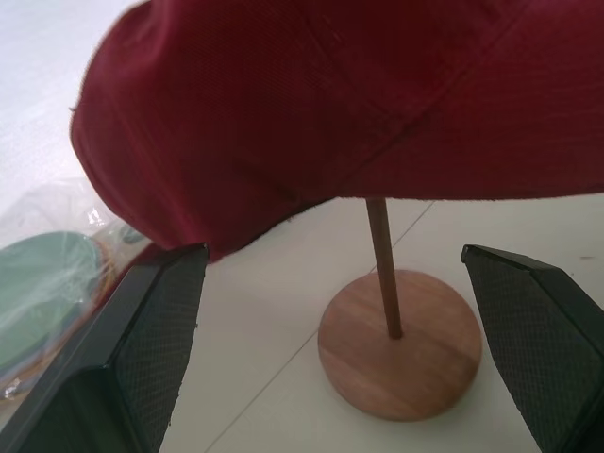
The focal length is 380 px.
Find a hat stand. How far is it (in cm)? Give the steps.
Pixel: (401, 337)
Edge pixels: (324, 370), (438, 280)
Size in the image = sqrt((438 - 324)^2 + (370 - 280)^2) = 145 px
Physical size: about 13.2 cm
Distance = focal length * physical size / size in the image = 380 * 13.2 / 145 = 34.6 cm
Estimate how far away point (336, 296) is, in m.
0.359
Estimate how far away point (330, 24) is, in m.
0.075
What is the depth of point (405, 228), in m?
0.408
